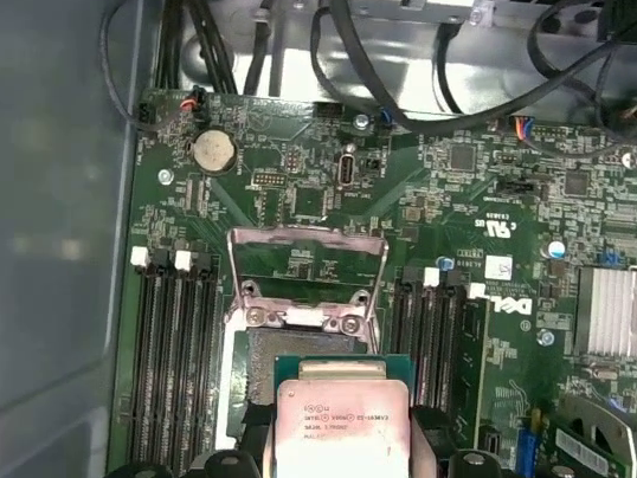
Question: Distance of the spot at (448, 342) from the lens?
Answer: ~23.1 centimeters

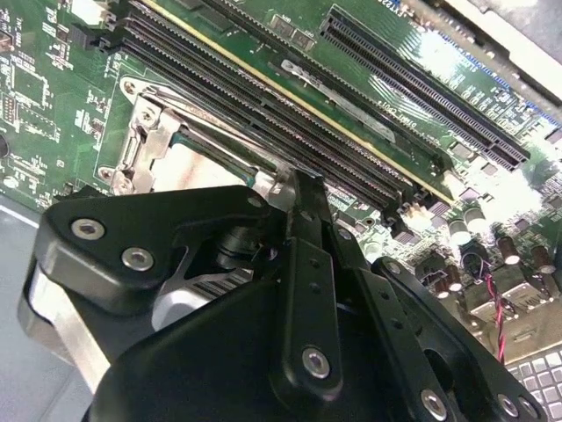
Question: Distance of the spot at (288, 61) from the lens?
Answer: ~12.1 centimeters

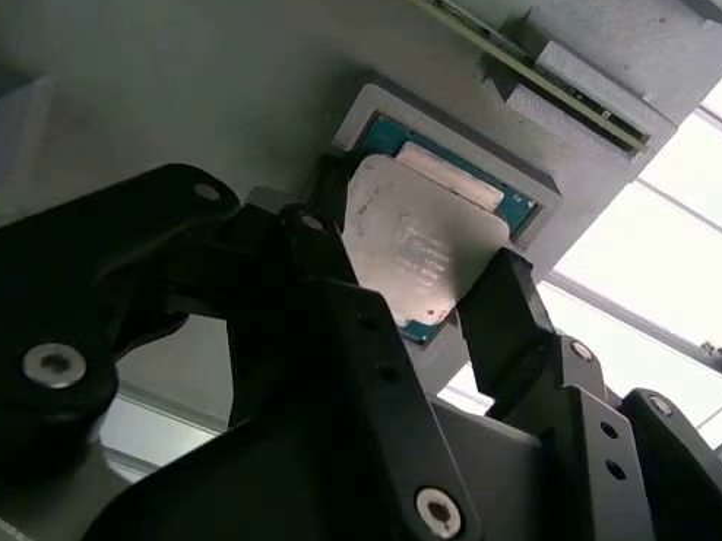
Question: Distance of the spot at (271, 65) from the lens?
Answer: ~14.0 centimeters

